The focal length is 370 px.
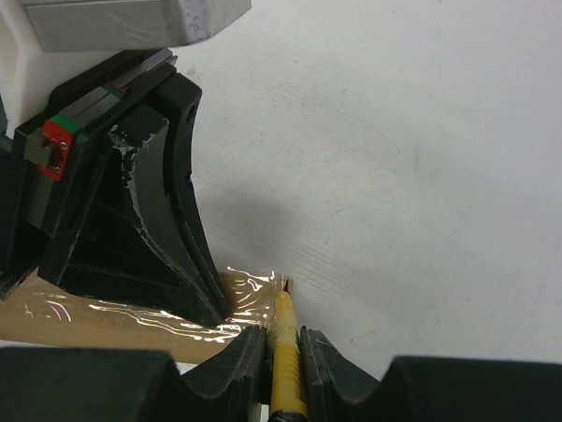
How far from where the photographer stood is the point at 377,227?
0.933ft

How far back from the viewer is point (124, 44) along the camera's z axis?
88 mm

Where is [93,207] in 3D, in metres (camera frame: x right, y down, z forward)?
(-0.071, -0.001, 0.139)

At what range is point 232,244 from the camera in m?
0.29

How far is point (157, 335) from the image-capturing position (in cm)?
23.9

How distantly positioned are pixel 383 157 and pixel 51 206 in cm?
23.5

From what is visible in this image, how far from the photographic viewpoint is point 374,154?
0.962ft

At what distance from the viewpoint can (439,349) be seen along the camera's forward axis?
0.881 feet

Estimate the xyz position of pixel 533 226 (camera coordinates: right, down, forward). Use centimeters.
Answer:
(19.3, 1.2, 27.8)

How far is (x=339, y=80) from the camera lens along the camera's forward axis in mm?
305

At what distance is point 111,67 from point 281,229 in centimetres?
18.8

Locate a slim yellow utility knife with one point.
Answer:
(286, 335)

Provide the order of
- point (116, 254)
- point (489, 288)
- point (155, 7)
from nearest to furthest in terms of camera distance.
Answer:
point (155, 7) → point (116, 254) → point (489, 288)

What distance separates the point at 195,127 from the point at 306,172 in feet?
0.33

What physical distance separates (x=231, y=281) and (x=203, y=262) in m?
0.06

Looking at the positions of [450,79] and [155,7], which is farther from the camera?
[450,79]

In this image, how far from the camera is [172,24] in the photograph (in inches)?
3.23

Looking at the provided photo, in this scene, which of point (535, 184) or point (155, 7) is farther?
point (535, 184)
